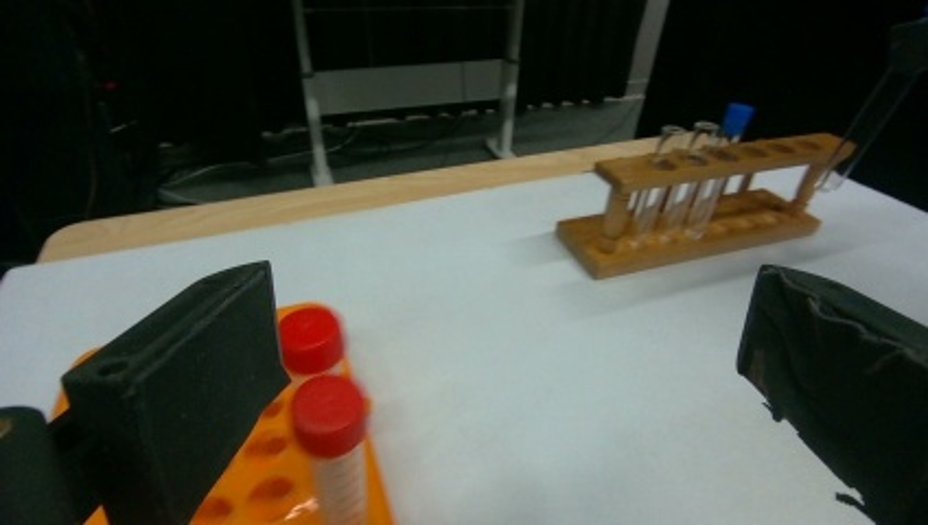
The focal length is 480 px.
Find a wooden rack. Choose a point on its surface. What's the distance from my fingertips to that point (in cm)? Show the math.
Where the fingertips would meet: at (504, 295), depth ≈ 11.4 cm
Wooden rack: at (756, 219), depth ≈ 42.7 cm
Forward = object depth − fingertip depth = 42.7 − 11.4 = 31.3 cm
Right of the fingertips ≈ 25.4 cm
Down from the fingertips ≈ -4.7 cm
Distance = √(forward² + right² + down²) = √(31.3² + 25.4² + (-4.7)²) = 40.6 cm
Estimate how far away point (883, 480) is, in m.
0.06
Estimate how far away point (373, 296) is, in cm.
34.7
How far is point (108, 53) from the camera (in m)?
1.64
